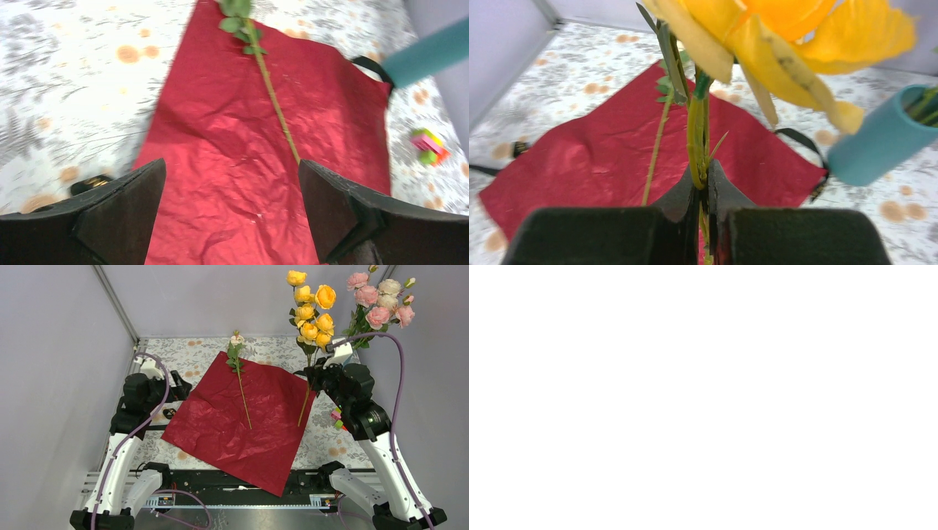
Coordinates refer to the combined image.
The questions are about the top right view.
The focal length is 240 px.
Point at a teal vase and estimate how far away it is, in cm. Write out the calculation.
Pixel: (884, 138)
Endpoints: (869, 114), (901, 161)
Size in pixels = √((901 - 869)² + (161 - 114)²) = 57 px
Real size ≈ 8.6 cm
Distance = focal length · real size / size in pixels = 240 · 8.6 / 57 = 36.2 cm
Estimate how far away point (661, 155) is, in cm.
53.6
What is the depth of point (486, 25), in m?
0.683
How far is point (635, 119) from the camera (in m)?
0.593
